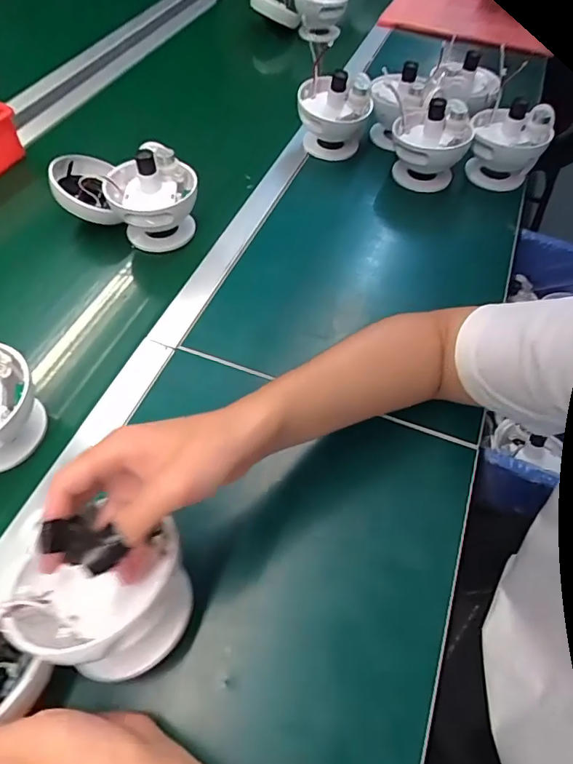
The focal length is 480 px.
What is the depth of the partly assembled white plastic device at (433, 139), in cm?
74.2
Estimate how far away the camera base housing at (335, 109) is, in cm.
78.7
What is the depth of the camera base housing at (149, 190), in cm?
63.7
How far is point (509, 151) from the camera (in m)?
0.695
